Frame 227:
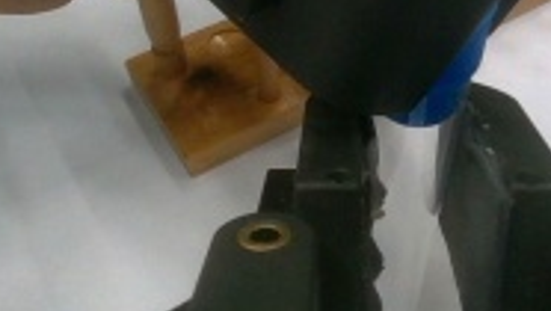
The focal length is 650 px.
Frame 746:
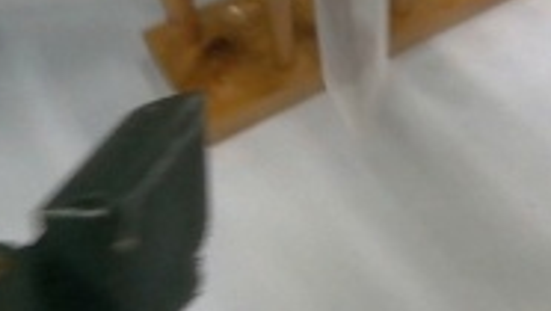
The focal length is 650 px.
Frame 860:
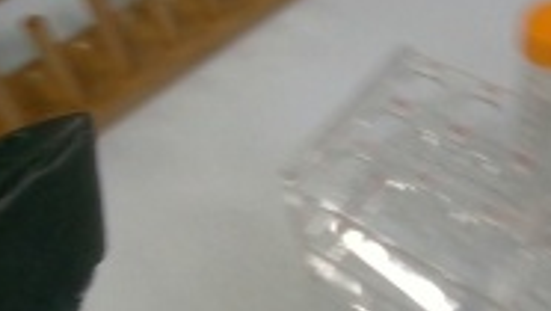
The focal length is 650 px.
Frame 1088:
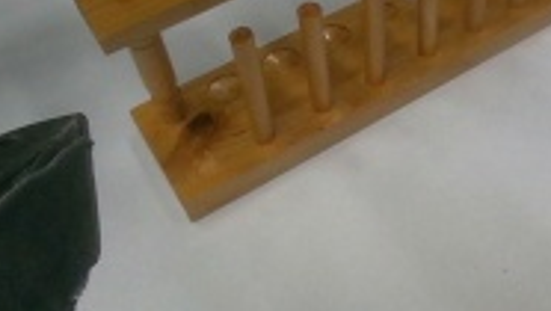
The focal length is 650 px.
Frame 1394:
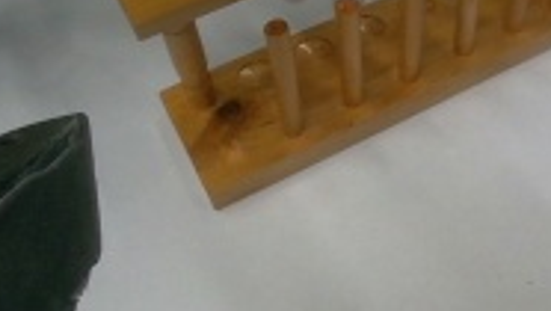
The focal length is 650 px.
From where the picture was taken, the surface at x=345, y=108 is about 29 centimeters away.
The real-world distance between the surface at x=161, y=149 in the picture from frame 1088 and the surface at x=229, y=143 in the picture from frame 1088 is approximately 3 centimeters.
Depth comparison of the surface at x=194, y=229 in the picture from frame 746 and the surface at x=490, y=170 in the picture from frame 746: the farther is the surface at x=490, y=170 in the picture from frame 746.
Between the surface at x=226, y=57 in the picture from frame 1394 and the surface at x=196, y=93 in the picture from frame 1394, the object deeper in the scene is the surface at x=226, y=57 in the picture from frame 1394.
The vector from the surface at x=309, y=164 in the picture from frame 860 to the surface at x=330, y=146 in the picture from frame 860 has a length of 1 centimeter.
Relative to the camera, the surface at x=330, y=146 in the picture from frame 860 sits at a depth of 23 centimeters.
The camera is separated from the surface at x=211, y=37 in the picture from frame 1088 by 37 centimeters.
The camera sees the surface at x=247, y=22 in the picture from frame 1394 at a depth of 36 centimeters.
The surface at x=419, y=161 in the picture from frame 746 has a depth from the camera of 26 centimeters.
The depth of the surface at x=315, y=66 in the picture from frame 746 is 27 centimeters.
